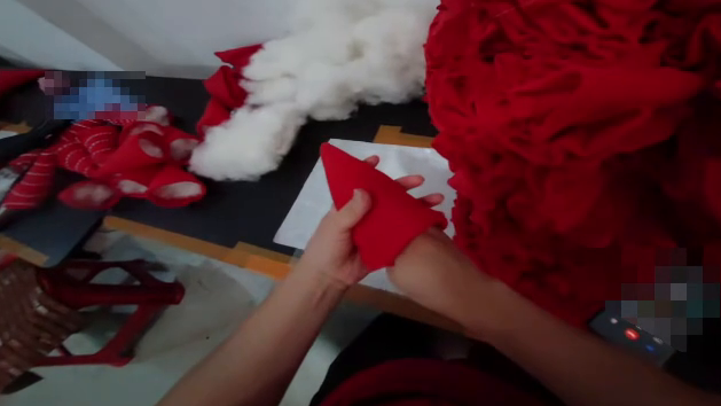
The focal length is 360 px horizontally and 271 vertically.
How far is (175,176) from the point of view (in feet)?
2.321

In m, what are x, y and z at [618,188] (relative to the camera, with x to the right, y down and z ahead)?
(0.234, -0.017, 0.323)

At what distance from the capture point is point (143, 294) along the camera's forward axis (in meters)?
1.600

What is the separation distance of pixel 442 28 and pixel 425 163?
0.329 m

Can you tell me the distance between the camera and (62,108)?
0.944m

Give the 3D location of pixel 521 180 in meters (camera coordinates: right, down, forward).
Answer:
(0.147, -0.028, 0.326)

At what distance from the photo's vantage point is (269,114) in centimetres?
62.2

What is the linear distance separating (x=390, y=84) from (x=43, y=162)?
0.781 m

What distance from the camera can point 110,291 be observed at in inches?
63.70

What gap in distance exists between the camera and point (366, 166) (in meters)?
0.349

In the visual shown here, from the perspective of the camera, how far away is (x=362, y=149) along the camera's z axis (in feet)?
2.047

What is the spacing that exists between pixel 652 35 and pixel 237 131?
0.606 m

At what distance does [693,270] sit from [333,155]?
390 mm

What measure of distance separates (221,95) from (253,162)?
26.0 centimetres

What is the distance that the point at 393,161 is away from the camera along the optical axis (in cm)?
61.6

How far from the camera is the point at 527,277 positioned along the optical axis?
434mm

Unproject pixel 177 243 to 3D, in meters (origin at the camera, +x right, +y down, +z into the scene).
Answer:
(-0.327, 0.086, 0.715)
